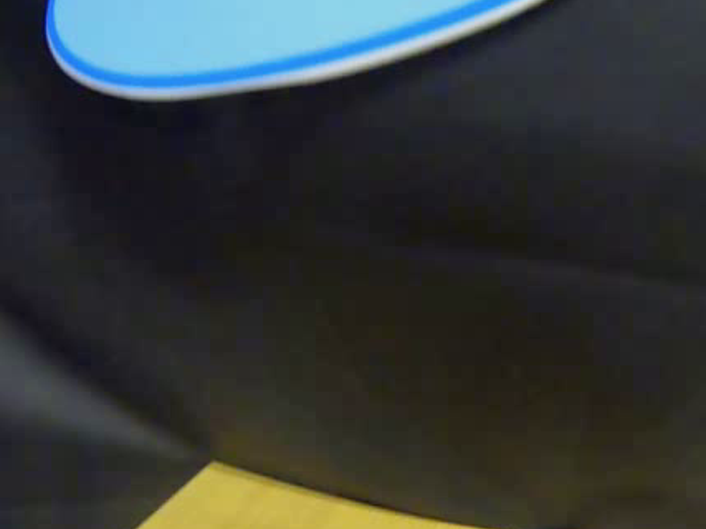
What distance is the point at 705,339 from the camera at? 16.2cm or so.
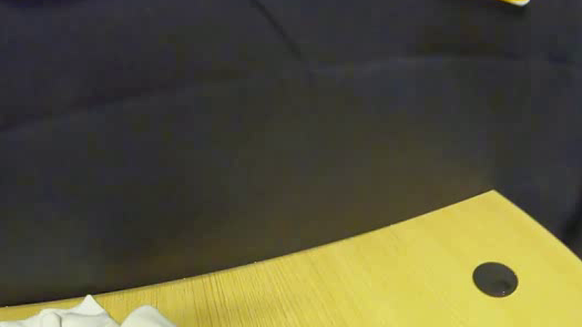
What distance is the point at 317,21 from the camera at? 22.1cm or so.
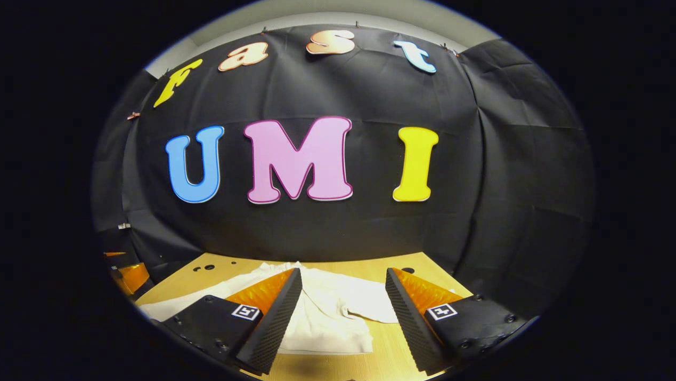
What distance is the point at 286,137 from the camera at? 54.4cm or so.
